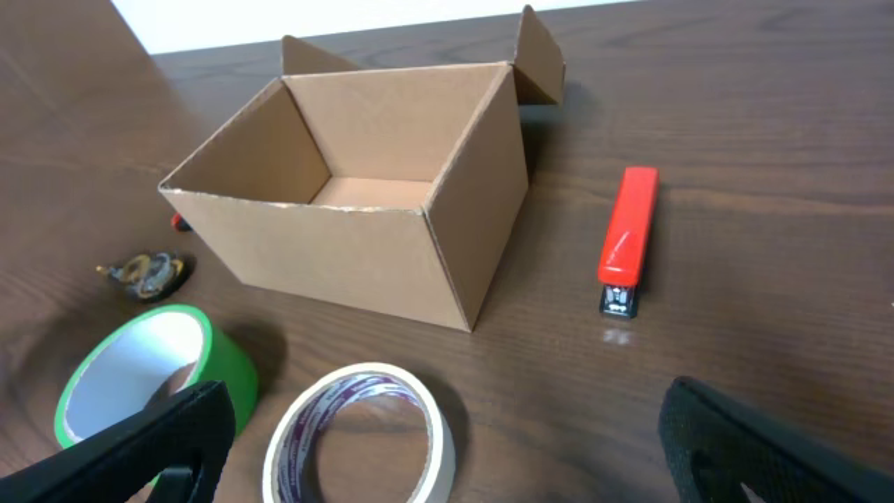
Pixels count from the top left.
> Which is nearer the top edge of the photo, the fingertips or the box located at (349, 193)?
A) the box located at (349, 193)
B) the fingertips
A
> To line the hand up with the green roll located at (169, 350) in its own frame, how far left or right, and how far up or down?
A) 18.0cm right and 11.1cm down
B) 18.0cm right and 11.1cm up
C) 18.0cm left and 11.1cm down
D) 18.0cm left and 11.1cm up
C
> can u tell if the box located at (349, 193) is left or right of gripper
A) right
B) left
B
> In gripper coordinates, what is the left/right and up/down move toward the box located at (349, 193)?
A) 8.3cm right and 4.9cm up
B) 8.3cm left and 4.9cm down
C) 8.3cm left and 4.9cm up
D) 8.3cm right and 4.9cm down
B
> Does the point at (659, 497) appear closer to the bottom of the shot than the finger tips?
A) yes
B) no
A
